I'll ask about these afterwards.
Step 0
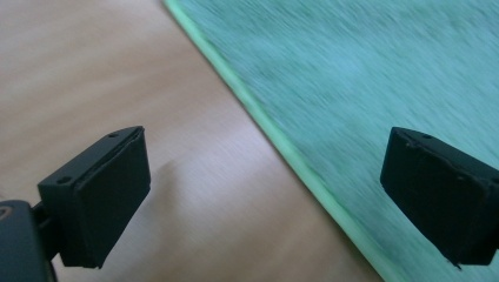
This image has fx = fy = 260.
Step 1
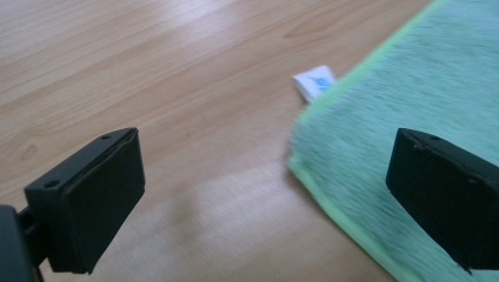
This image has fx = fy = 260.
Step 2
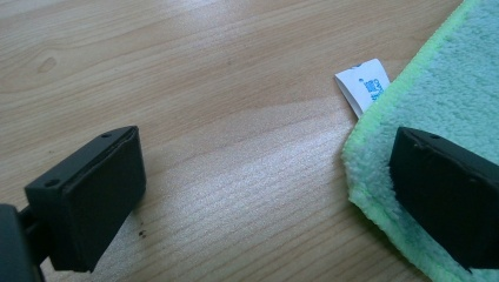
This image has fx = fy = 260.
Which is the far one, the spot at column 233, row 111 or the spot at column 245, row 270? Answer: spot at column 233, row 111
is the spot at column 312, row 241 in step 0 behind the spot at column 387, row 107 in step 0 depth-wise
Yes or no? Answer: No
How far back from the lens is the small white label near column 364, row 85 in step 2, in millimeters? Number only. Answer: 113
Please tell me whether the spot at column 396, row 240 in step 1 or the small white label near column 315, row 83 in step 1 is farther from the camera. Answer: small white label near column 315, row 83 in step 1
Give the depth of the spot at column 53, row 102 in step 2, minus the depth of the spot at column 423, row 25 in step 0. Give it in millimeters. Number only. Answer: -40
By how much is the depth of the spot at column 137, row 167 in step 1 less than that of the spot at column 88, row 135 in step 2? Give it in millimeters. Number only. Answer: 21
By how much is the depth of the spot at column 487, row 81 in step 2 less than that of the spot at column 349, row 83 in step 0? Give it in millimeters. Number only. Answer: 29
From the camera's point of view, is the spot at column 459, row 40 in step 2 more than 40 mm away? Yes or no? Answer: Yes
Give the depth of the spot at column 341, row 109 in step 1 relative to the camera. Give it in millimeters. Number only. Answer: 133
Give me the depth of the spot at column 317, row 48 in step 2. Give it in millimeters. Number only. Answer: 123
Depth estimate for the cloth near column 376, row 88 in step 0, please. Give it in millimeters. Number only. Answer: 132
